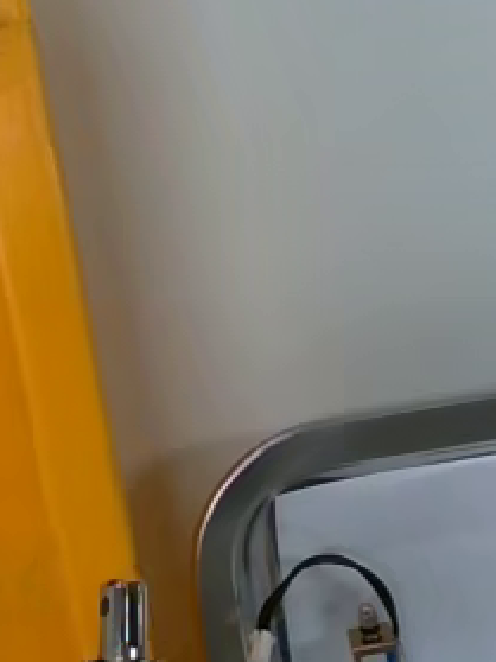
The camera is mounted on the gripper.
Q: distance between the metal tray at pixel column 238, row 641 and the point at column 155, row 138? Use centimeters. Use a full sentence.
The 3D distance between the metal tray at pixel column 238, row 641 and the point at column 155, row 138 comes to 13.9 cm.

Depth to the point at column 480, row 200, please. Use centimeters. Use a full sentence.
The estimated depth of the point at column 480, row 200 from the camera is 28.2 cm.

Along the viewing direction, how far away is the metal tray at pixel column 238, row 641? Use centimeters. Use a full sentence.
The metal tray at pixel column 238, row 641 lies at roughly 24.3 cm from the camera.

Distance of the point at column 480, row 200 relative to the point at column 181, row 188? Use centimeters. Use a full sentence.
The distance from the point at column 181, row 188 to the point at column 480, row 200 is 8.6 cm.

In this picture, how far from the camera is the point at column 482, row 466? Use centimeters. Use a full sentence.
Measured from the camera, the point at column 482, row 466 is 28.2 cm away.

